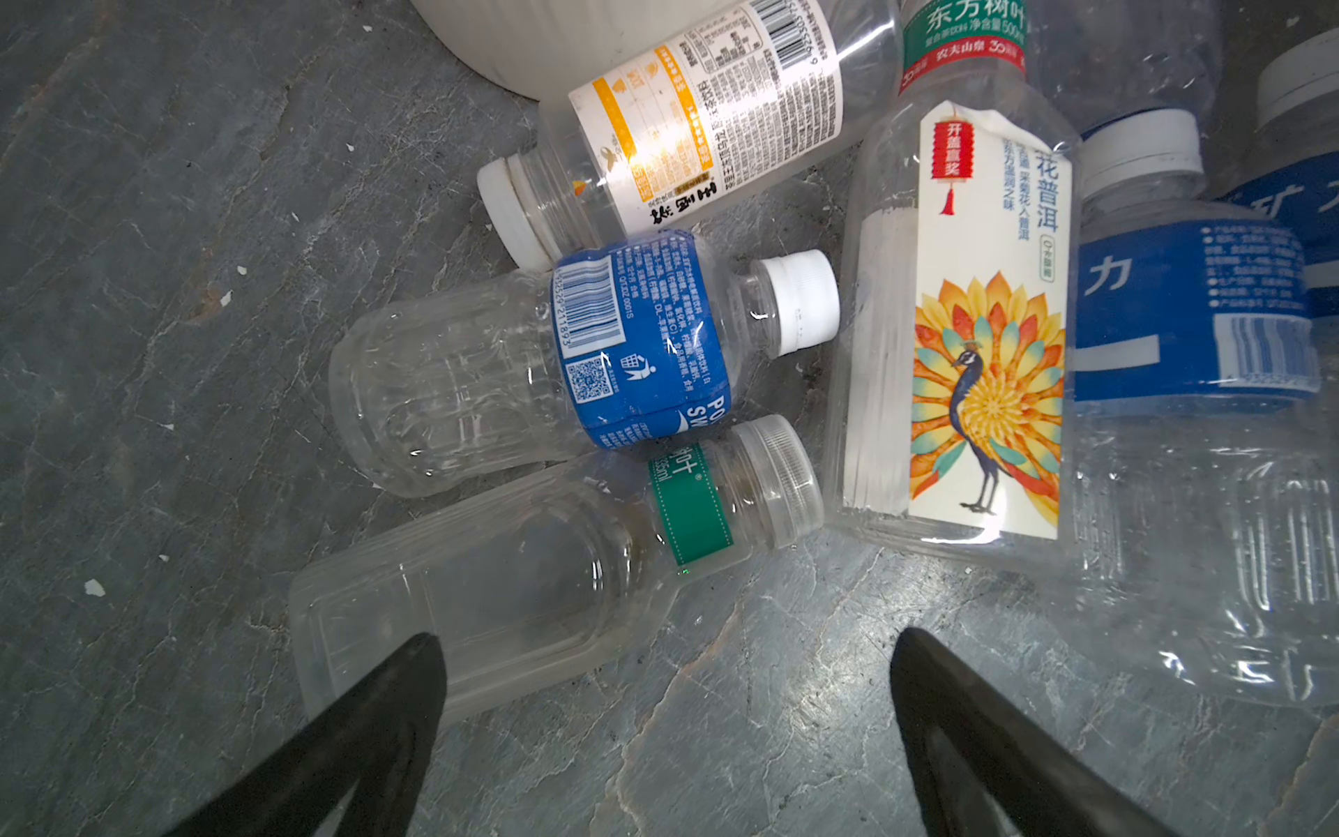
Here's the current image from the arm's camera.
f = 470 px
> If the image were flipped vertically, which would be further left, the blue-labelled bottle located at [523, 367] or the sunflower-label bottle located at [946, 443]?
the blue-labelled bottle
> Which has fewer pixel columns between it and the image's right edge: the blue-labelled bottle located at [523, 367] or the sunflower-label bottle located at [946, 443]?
the sunflower-label bottle
